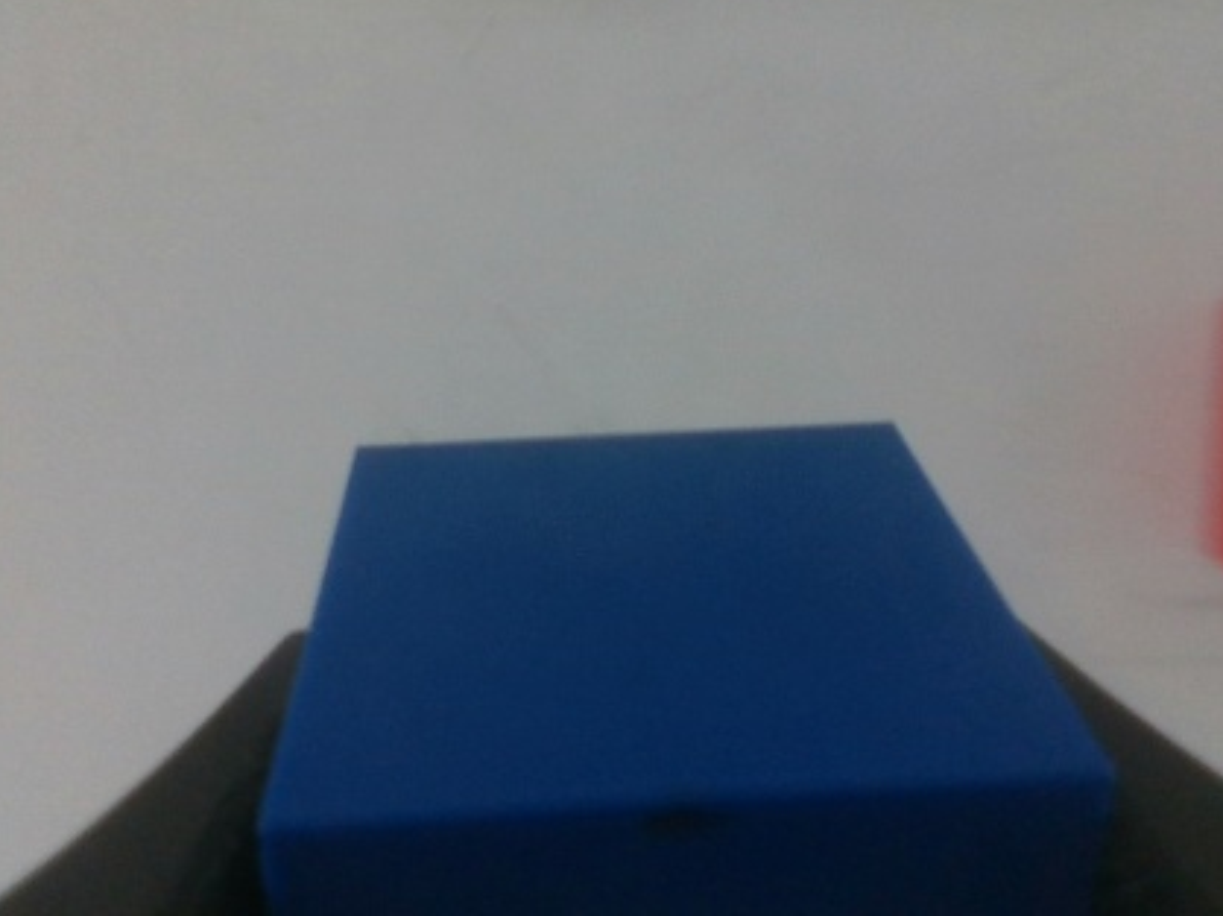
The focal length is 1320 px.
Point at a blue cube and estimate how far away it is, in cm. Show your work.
Location: (677, 695)
Endpoints: (299, 670), (1045, 670)
Size in the image = 1045 − 299 = 746 px
Real size ≈ 5.7 cm
Depth = focal length × real size ÷ size in the image = 1320 × 5.7 ÷ 746 = 10.1 cm
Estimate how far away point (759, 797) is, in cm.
8.6
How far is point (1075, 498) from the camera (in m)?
0.24
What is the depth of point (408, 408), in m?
0.23
